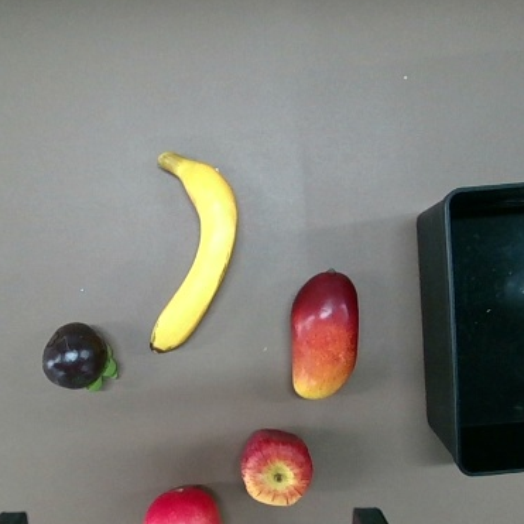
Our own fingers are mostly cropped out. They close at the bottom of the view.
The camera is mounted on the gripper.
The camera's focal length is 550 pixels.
[request] Give the along-axis distance from the fingertip plane to the apple. [cm]
[reply] Close to 32.7 centimetres.
[request] Looking at the gripper, is the apple off to its left or its right?
[reply] The apple? right.
[request] With a tolerance of 4.4 centimetres, is the gripper pointed at the banana?
[reply] Nope
